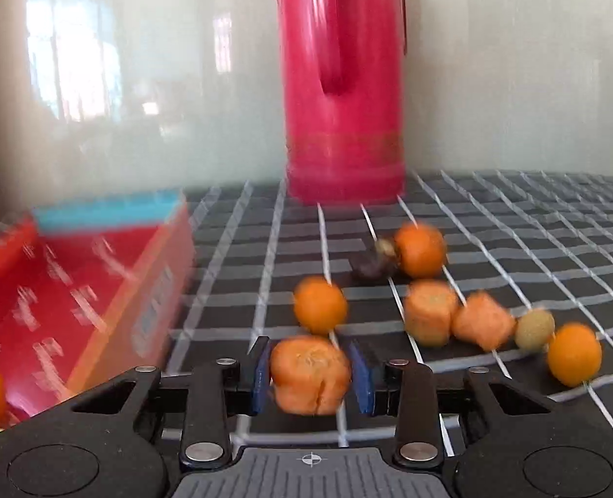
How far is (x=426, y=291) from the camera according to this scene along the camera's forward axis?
201 mm

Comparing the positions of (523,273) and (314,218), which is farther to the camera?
(314,218)

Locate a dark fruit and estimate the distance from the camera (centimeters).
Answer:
[374, 266], 24.5 centimeters

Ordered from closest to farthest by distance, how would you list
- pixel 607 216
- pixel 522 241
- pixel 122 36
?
1. pixel 522 241
2. pixel 607 216
3. pixel 122 36

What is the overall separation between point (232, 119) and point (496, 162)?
0.41 meters

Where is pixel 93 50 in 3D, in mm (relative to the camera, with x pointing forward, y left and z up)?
(435, 331, 310)

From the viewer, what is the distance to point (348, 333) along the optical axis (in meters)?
0.21

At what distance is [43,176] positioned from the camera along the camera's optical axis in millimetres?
512

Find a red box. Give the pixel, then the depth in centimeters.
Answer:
[53, 307], 24.5 centimeters

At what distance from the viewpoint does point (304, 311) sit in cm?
20.3

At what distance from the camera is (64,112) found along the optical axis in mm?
472

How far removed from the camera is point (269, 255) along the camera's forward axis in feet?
1.01

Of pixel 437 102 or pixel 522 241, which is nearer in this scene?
pixel 522 241

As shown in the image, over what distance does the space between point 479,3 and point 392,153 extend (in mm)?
310

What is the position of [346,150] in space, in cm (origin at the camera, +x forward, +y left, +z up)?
(37.4, -4.2, 10.3)

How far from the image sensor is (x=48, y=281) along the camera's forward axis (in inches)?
11.08

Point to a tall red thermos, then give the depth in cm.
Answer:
(342,67), 32.3 cm

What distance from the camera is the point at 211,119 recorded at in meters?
0.49

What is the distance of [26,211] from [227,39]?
47.7 cm

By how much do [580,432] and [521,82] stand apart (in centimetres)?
58.0
